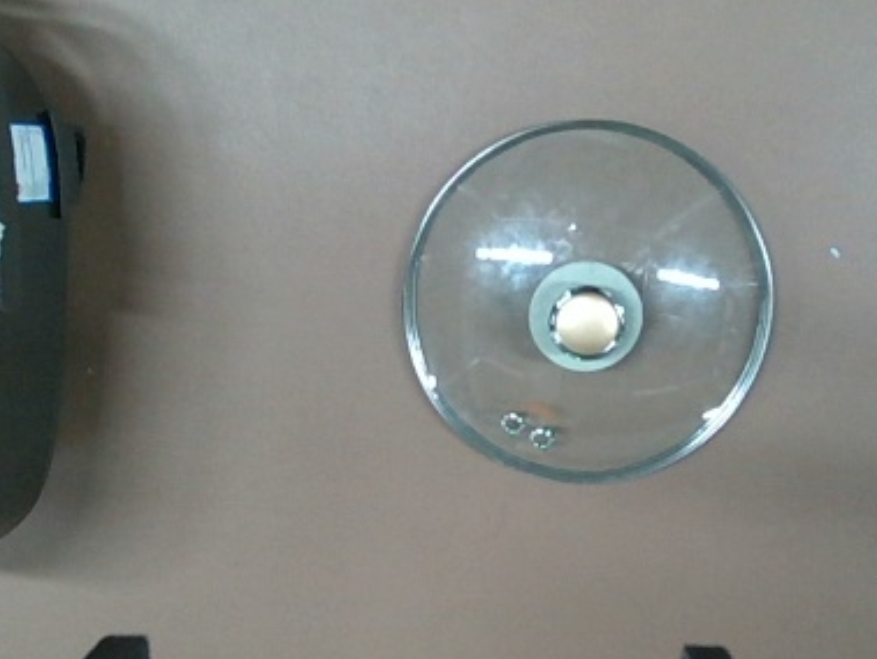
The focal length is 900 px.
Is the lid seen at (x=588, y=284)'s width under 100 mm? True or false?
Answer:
false
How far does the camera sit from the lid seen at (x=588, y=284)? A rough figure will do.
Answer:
approx. 55 cm
